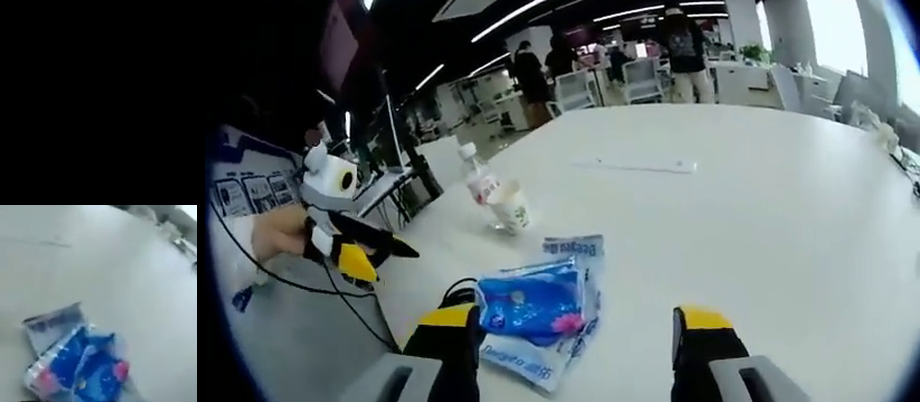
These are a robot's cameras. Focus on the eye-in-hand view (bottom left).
Query: Compare the depth of the spot at (53,372) and the spot at (41,337). Which is farther?
1: the spot at (53,372)
2: the spot at (41,337)
Result: 2
Query: So how far away from us is the spot at (124,313) in this picture?
1: 13.2 cm
2: 45.1 cm
3: 24.4 cm
Result: 2
Query: is the spot at (97,256) nearer to camera compared to the spot at (54,319)
1: Yes
2: No
Result: 2
Query: Out of the spot at (32,217) and the spot at (97,237), which one is the farther away?
1: the spot at (32,217)
2: the spot at (97,237)
Result: 2
Query: Please give distance of the spot at (41,337) from the spot at (32,217).
1: 220.6 cm
2: 77.3 cm
3: 130.6 cm
4: 45.8 cm
Result: 4
